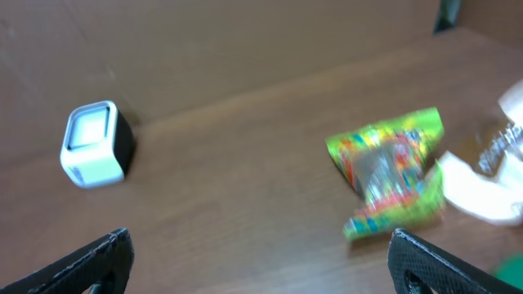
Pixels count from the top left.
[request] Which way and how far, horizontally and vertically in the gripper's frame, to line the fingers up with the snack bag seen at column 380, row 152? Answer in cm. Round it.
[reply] 13 centimeters right, 6 centimeters down
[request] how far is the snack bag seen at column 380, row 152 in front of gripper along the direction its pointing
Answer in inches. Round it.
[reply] 7 inches
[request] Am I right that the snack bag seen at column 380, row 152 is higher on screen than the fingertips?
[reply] yes
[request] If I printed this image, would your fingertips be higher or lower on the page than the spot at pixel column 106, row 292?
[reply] higher
